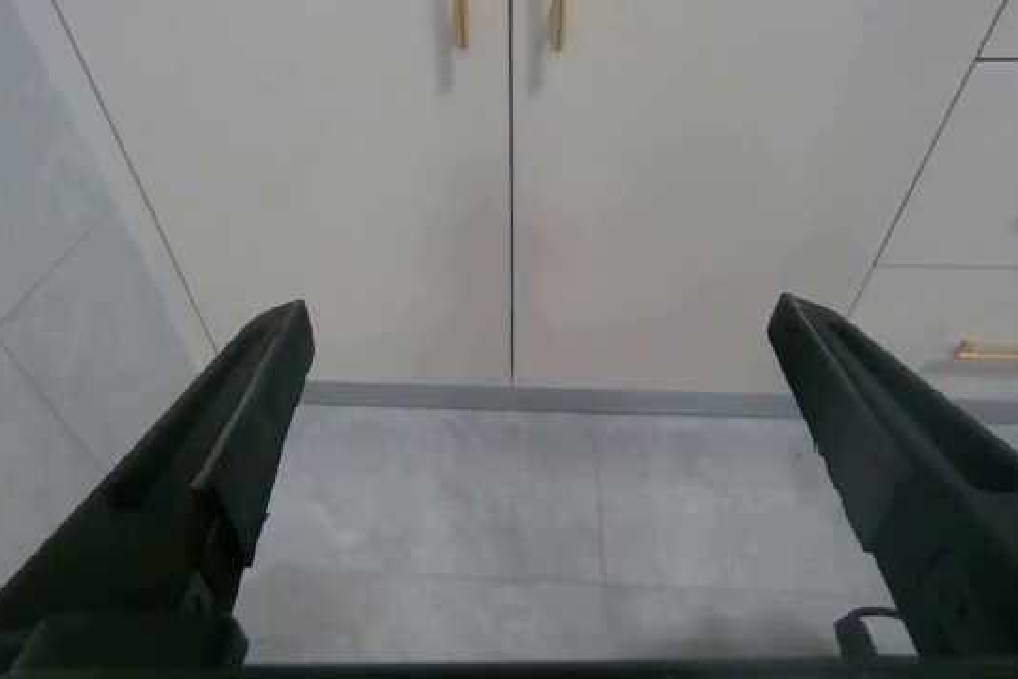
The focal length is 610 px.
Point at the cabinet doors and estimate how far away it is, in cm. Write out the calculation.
Position in the image: (690, 189)
Opposite edges: (515, 196), (903, 196)
Size in the image = 903 - 515 = 388 px
Physical size ≈ 40.3 cm
Distance = focal length × physical size / size in the image = 610 × 40.3 / 388 = 63.4 cm
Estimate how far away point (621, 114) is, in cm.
57.7
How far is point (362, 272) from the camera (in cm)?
72.7
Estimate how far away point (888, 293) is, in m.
0.71
